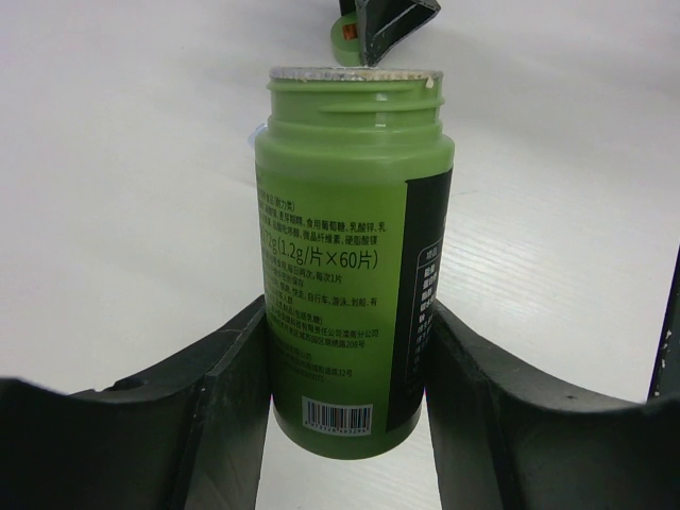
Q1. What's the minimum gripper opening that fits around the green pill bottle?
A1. 0.044 meters

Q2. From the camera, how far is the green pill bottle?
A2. 0.092 meters

